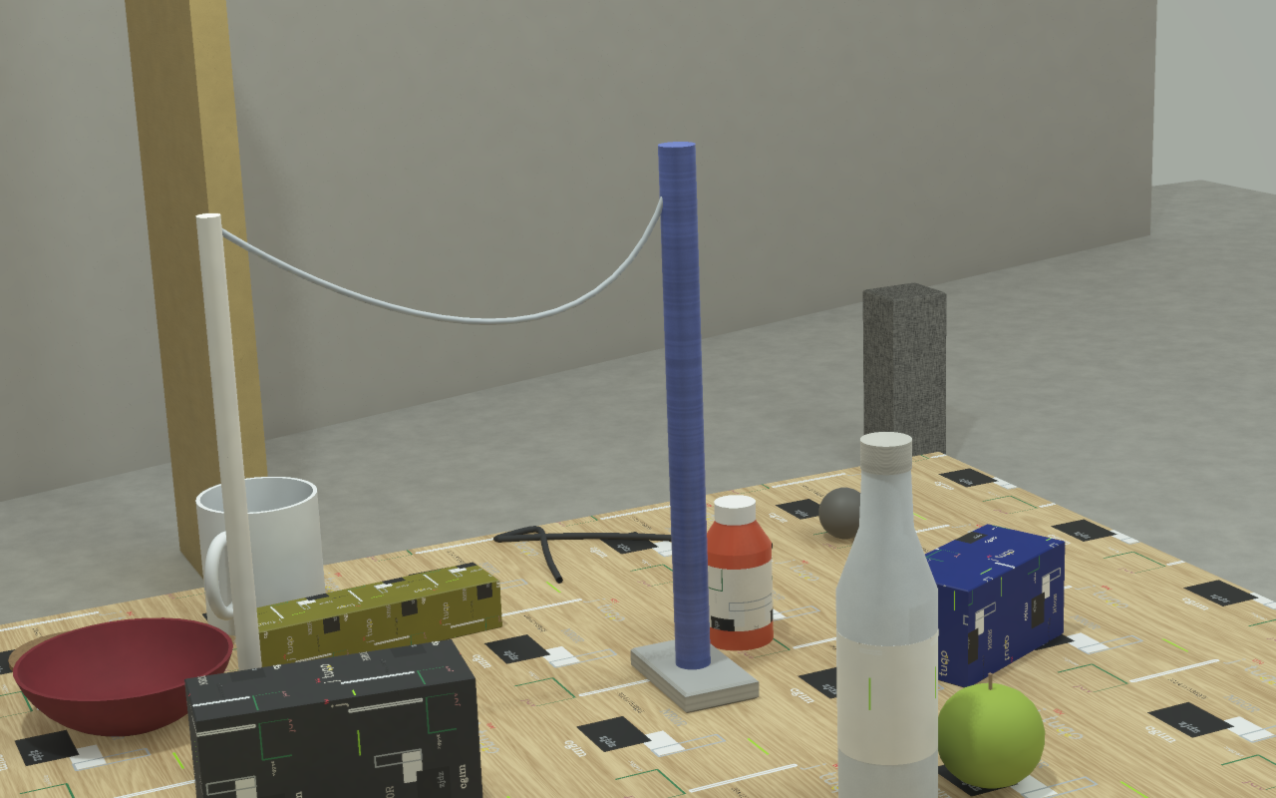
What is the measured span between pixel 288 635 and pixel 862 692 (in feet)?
1.523

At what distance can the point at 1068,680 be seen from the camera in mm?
1430

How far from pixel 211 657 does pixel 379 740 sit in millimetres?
278

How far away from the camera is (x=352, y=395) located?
4747mm

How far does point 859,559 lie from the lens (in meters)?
1.206

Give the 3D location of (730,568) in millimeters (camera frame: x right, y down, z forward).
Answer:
(66, 121, 1487)

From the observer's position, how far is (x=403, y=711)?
4.005 ft

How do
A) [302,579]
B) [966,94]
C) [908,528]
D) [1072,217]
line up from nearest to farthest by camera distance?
[908,528]
[302,579]
[966,94]
[1072,217]

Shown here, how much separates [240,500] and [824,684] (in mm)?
428

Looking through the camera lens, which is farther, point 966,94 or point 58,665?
point 966,94

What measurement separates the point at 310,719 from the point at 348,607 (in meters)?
0.307

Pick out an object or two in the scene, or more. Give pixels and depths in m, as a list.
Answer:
- ball (840,513): 1.704 m

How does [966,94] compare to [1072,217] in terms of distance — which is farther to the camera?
[1072,217]

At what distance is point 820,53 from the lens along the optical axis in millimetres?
5460

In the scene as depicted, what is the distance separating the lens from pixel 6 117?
4.119 meters

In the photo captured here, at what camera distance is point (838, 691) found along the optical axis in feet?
4.054

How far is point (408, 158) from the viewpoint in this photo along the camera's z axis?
4.723m

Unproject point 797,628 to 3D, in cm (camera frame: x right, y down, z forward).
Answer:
(11.9, 17.0, 153.9)
